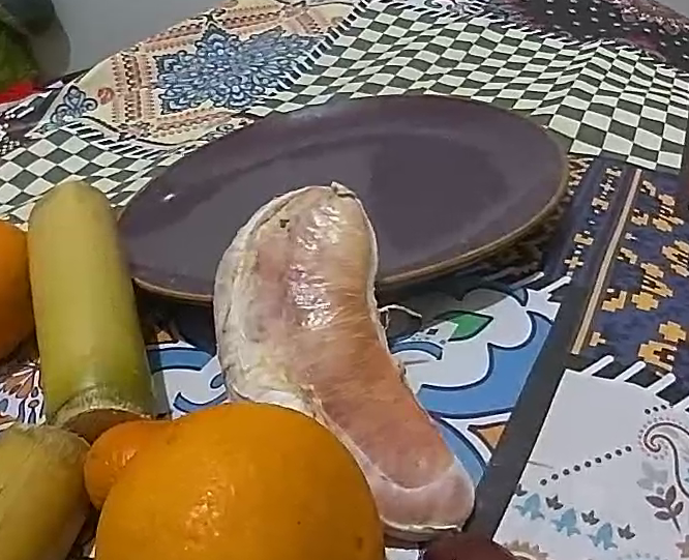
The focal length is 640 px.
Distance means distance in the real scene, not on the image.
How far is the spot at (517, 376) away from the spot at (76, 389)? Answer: 12.6 cm
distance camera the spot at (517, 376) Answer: 17.9 cm
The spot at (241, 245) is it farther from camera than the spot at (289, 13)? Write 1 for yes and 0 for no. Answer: 0
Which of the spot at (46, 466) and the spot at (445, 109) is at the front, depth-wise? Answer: the spot at (46, 466)
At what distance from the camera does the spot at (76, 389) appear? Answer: 16.8 cm
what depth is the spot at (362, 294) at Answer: 17.4 cm
